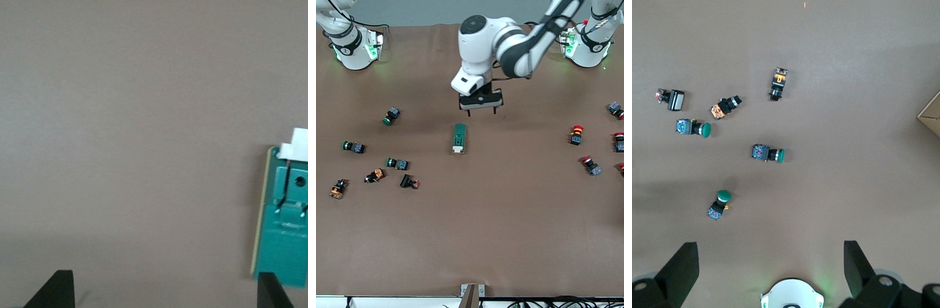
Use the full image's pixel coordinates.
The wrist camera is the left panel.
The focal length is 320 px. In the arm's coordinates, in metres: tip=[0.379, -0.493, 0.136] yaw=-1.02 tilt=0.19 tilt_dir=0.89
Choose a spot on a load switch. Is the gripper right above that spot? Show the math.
Load switch: pixel (291, 225)
Going straight down, the gripper lands at: (185, 246)
Offset right in the image ~ 0.094 m
Offset up in the image ~ 0.022 m
Image right, in the arm's axes = (cos(yaw), sin(yaw)) = (cos(-1.02), sin(-1.02)) = (0.523, -0.852)
Image up, in the arm's axes = (-sin(yaw), cos(yaw)) = (0.852, 0.523)
Move = offset right * image right + offset up * image up = 0.094 * (0.523, -0.852) + 0.022 * (0.852, 0.523) = (0.068, -0.069) m
New position = tip + move = (0.379, -0.493) + (0.068, -0.069) = (0.447, -0.562) m
Length of the move = sqrt(0.068**2 + (-0.069)**2) = 0.097 m
Lined up (within 0.02 m)? 0.097 >= 0.02, so no
